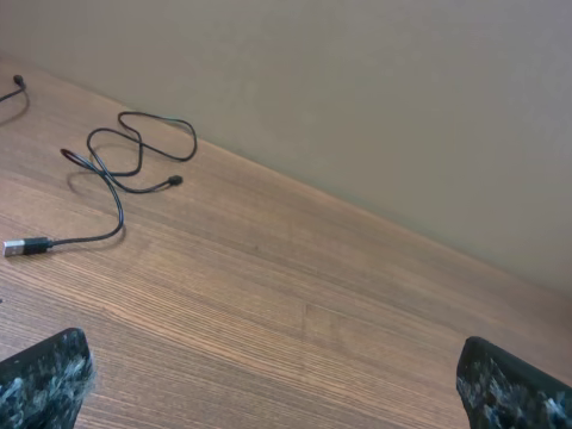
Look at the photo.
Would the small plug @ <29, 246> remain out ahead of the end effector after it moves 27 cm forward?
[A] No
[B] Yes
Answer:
[A]
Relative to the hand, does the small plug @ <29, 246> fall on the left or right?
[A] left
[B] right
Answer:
[A]
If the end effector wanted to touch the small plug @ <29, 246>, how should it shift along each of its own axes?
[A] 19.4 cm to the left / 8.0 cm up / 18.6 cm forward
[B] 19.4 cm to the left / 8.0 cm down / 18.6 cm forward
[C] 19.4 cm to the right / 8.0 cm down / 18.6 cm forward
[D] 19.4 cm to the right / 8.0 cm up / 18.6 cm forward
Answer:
[B]
